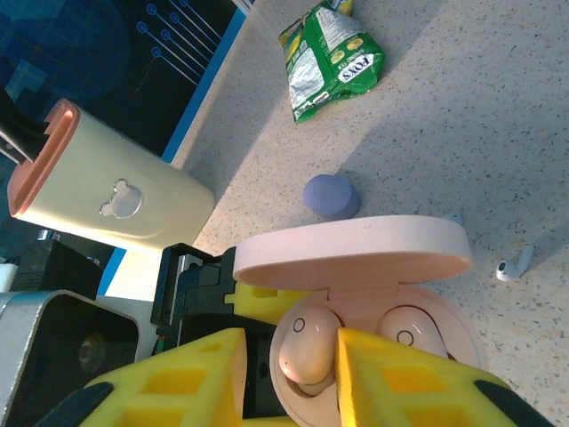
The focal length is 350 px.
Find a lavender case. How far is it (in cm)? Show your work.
Pixel: (330, 197)
Opposite edges: (302, 197), (360, 197)
Span in pixels = 360 − 302 = 58 px
Real span ≈ 5.9 cm
Distance from the camera = focal length × real span ÷ span in pixels = 350 × 5.9 ÷ 58 = 35.6 cm
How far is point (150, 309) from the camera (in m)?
0.142
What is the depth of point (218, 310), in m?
0.124
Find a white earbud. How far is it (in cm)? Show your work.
Pixel: (515, 265)
Opposite edges: (497, 277), (533, 255)
Span in pixels = √((533 − 497)² + (277 − 255)²) = 42 px
Real span ≈ 3.0 cm
Distance from the camera = focal length × real span ÷ span in pixels = 350 × 3.0 ÷ 42 = 25.0 cm
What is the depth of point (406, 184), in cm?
32.4
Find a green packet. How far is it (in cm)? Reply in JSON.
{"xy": [333, 53], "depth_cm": 40.6}
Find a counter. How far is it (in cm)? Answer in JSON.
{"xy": [498, 134], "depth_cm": 28.9}
